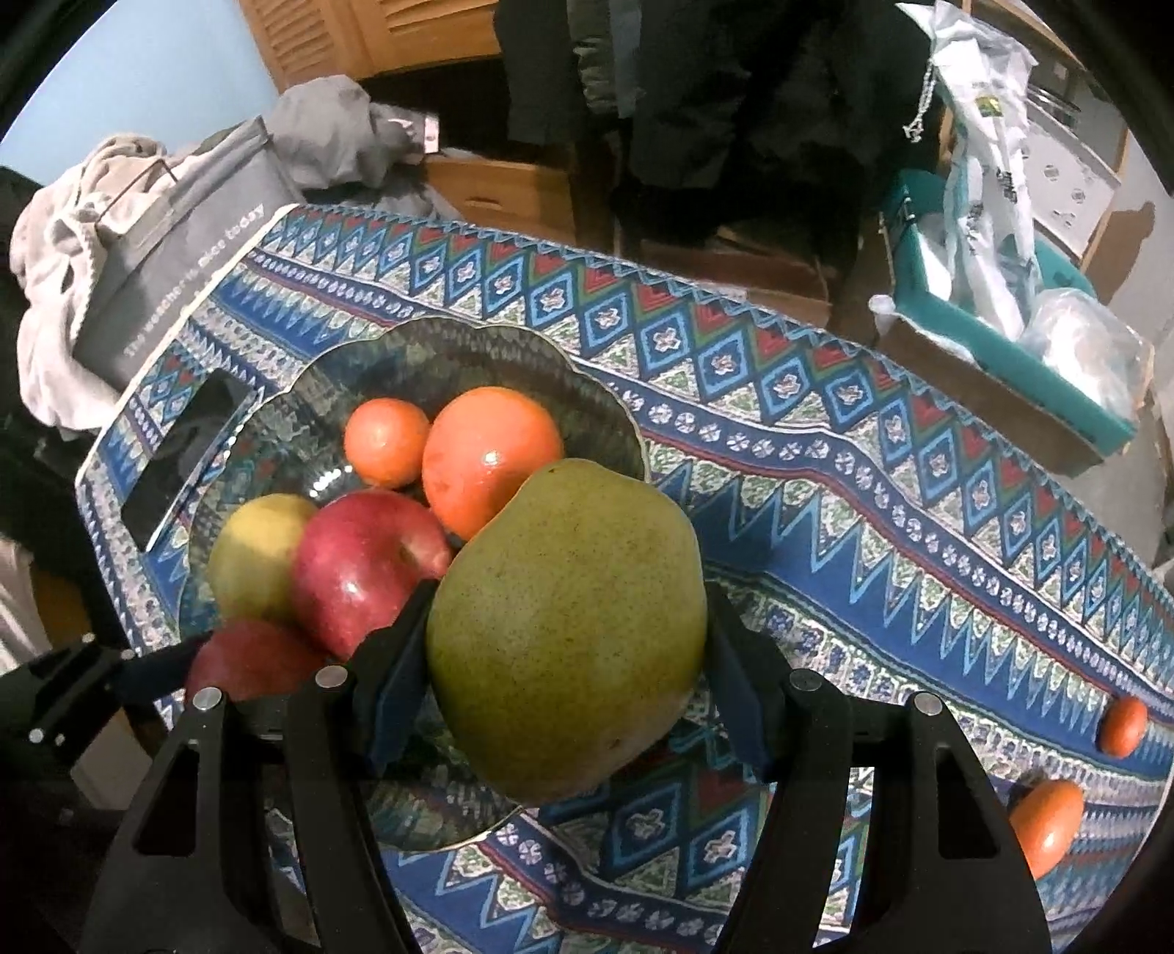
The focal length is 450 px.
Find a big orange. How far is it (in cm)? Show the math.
Location: (491, 439)
Opposite edges: (427, 499), (536, 402)
Size in pixels = √((536 − 427)² + (499 − 402)²) = 146 px
Actual size ≈ 6.1 cm
Depth = focal length × actual size ÷ size in pixels = 450 × 6.1 ÷ 146 = 18.8 cm
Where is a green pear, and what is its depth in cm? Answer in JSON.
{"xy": [569, 621], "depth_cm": 7.7}
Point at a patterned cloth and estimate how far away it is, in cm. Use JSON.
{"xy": [866, 521], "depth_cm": 16.7}
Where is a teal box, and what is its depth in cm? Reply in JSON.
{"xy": [919, 310], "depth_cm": 27.8}
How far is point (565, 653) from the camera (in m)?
0.076
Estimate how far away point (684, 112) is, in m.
0.313
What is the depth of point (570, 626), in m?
0.077
